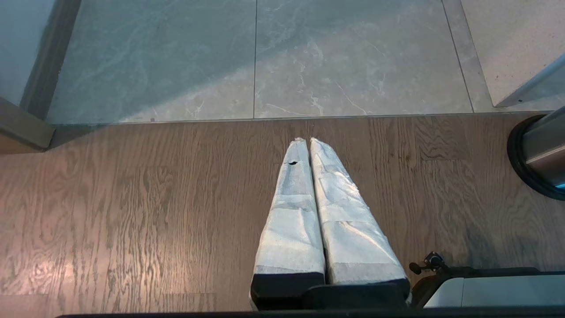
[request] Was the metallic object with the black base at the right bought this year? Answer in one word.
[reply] Unknown
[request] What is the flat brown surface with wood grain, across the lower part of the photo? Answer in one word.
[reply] Floor
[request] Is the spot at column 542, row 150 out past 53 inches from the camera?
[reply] no
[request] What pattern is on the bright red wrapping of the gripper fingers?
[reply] The wrapping is white, not red.
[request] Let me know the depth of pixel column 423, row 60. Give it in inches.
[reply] 33.5 inches
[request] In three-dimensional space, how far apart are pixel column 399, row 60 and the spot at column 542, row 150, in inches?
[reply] 16.7 inches
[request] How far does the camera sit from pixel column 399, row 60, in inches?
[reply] 33.6 inches
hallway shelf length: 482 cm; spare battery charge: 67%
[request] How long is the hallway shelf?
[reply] 482 cm
